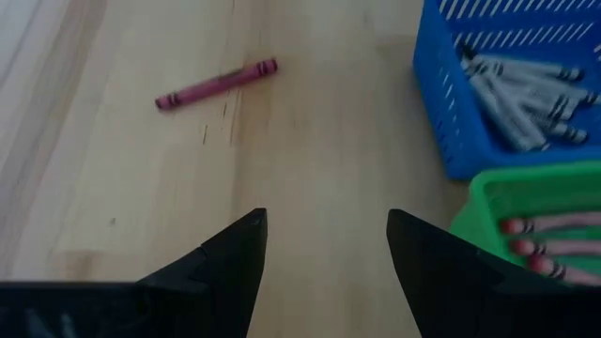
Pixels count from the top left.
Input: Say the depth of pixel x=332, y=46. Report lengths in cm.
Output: 21.7 cm
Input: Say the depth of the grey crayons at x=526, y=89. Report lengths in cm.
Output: 19.4 cm
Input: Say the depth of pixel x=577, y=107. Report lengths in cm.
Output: 19.5 cm
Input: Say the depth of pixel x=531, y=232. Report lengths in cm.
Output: 16.3 cm
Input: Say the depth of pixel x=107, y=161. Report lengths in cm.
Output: 18.1 cm
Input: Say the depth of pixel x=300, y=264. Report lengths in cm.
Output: 16.2 cm
